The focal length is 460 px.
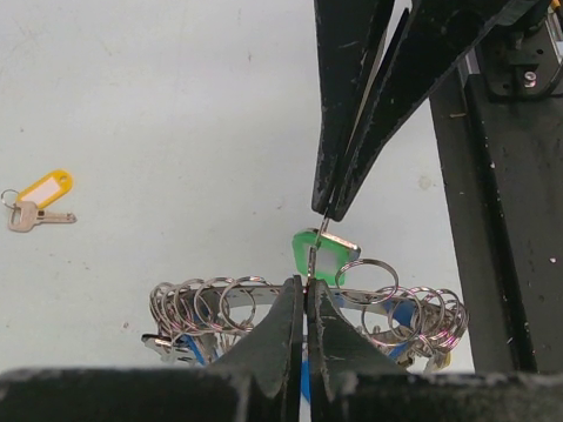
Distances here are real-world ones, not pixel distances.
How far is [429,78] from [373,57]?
1.5 cm

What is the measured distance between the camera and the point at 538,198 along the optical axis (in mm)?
361

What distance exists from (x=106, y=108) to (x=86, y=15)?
0.125 meters

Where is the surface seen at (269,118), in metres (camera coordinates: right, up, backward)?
(-0.010, 0.082, -0.415)

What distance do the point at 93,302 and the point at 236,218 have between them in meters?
0.125

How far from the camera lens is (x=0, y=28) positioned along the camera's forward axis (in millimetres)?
486

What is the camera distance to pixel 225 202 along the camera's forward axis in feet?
1.245

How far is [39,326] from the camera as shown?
344 mm

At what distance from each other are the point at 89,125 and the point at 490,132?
0.355 metres

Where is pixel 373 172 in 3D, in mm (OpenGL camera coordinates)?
(78, 33, -385)

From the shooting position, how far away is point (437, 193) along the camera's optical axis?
373 mm

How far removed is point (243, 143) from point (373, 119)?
0.942ft

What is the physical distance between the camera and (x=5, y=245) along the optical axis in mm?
376

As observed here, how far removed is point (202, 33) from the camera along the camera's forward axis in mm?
467

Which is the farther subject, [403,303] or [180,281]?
[180,281]

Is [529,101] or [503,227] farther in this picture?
[529,101]

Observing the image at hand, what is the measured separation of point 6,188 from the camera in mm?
400

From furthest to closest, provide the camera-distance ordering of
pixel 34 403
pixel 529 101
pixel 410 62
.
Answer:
1. pixel 529 101
2. pixel 410 62
3. pixel 34 403

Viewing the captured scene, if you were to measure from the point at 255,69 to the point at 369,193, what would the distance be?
0.546 feet

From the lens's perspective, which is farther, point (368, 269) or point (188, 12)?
point (188, 12)

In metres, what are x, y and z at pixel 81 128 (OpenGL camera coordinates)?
(-0.177, 0.073, -0.423)

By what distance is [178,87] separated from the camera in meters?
0.438

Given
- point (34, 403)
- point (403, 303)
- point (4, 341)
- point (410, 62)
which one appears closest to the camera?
point (34, 403)
